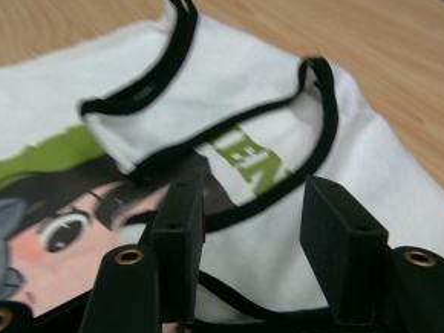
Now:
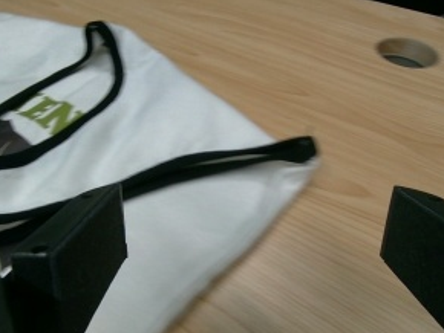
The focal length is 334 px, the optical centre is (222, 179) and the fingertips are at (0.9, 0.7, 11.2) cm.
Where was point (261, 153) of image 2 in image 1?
out of view
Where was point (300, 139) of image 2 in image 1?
out of view
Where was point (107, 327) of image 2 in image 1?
out of view
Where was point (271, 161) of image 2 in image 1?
out of view
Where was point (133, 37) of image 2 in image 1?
[351, 84]
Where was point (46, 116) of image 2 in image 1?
[251, 166]
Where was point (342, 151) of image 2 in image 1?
out of view
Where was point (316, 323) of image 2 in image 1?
out of view
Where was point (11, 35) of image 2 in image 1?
[214, 46]
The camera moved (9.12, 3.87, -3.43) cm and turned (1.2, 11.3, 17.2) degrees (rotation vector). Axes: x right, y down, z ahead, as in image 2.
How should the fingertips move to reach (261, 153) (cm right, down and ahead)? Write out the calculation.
Same point in image 1: out of view, so can't triangulate
Depth by eye ≈ 17.9 cm
Right of the camera = (x − centre x) × depth / focal length = (261 − 222) × 17.9 / 334 = 2.1 cm
Down from the camera = (y − centre y) × depth / focal length = (153 − 179) × 17.9 / 334 = -1.4 cm
From the fingertips = (right, down, depth) − fingertips = (2.1, -1.4, 17.9) − (0.9, 0.7, 11.2) = (1.2, -2.1, 6.7) cm
Is that point where the fingertips would close? no
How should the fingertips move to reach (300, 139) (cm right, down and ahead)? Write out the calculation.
Same point in image 1: out of view, so can't triangulate
Depth by eye ≈ 17.8 cm
Right of the camera = (x − centre x) × depth / focal length = (300 − 222) × 17.8 / 334 = 4.2 cm
Down from the camera = (y − centre y) × depth / focal length = (139 − 179) × 17.8 / 334 = -2.1 cm
From the fingertips = (right, down, depth) − fingertips = (4.2, -2.1, 17.8) − (0.9, 0.7, 11.2) = (3.3, -2.8, 6.6) cm
Is that point where the fingertips would close? no
